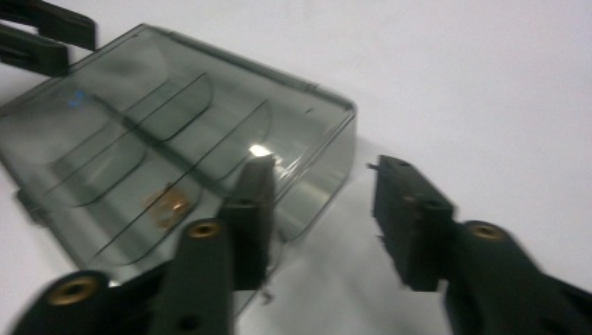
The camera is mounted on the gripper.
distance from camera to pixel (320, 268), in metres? 0.144 metres
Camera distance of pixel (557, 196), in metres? 0.148 metres
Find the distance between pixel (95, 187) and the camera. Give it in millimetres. 192 millimetres
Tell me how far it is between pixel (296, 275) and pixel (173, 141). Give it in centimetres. 12.7 centimetres
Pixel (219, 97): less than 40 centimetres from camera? yes
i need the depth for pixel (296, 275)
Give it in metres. 0.144 metres
